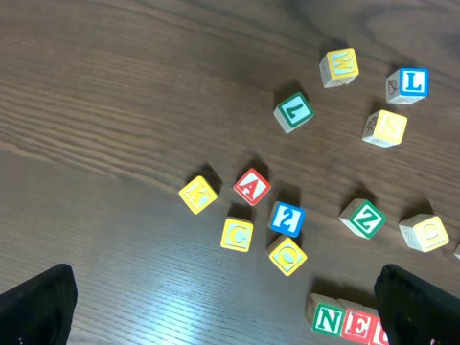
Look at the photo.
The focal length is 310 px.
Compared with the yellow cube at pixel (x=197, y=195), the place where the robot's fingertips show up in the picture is lower.
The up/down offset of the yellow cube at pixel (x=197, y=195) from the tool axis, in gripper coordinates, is 3.6 inches down.
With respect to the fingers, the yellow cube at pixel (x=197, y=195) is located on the left.
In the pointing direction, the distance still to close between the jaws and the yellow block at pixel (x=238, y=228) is 7.7 inches.
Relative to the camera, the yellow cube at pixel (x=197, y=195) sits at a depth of 12.9 inches.
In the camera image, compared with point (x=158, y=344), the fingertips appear higher.
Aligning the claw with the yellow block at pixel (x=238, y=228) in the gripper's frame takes 0.6 inches right and 4.8 inches down.
